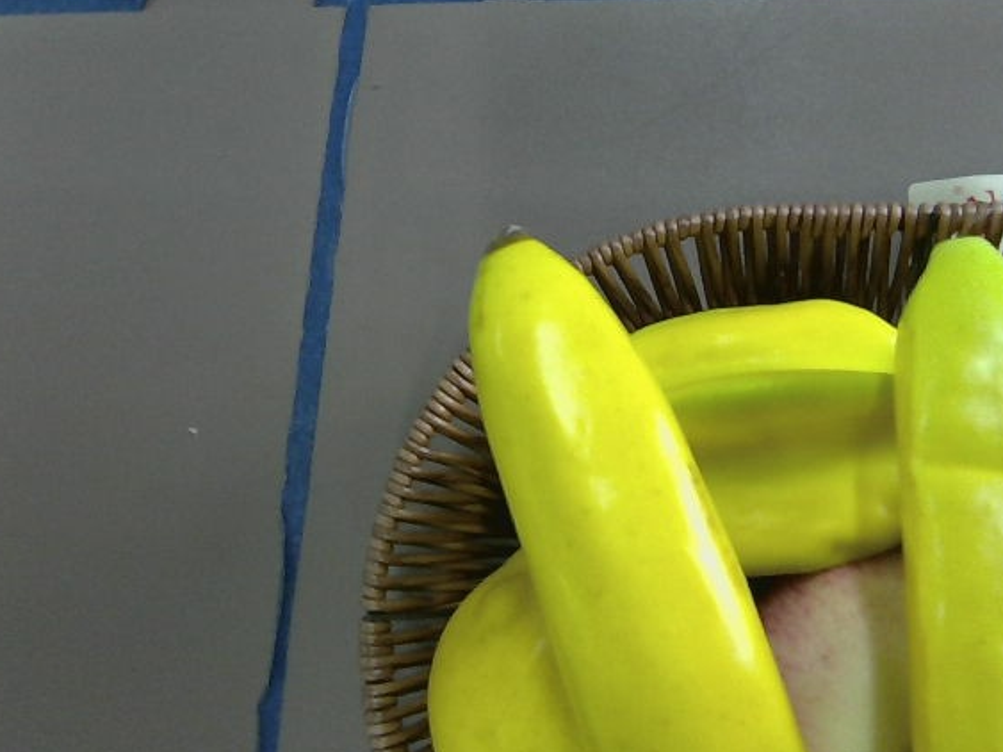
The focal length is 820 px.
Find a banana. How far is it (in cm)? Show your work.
Position in the image: (652, 628)
Opposite edges: (522, 544), (700, 481)
Size in pixels = sqrt((700 - 522)^2 + (544 - 481)^2) = 189 px
Physical size ≈ 3.8 cm
Distance = focal length * physical size / size in pixels = 820 * 3.8 / 189 = 16.5 cm
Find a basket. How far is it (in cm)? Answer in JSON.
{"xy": [442, 533], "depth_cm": 24.6}
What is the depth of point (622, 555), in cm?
15.5
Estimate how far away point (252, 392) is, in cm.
29.8
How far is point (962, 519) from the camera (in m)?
0.147
